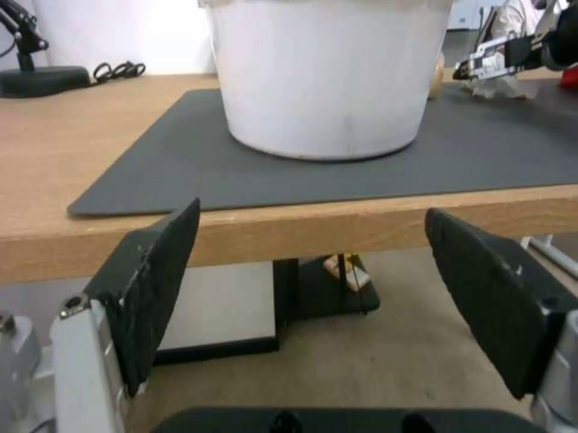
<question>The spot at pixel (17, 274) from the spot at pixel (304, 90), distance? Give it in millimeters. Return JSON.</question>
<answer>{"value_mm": 207}</answer>
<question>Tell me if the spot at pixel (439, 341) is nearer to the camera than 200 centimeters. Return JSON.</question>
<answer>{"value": true}</answer>
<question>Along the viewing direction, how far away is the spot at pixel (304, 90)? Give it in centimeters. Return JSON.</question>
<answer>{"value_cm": 20.7}</answer>
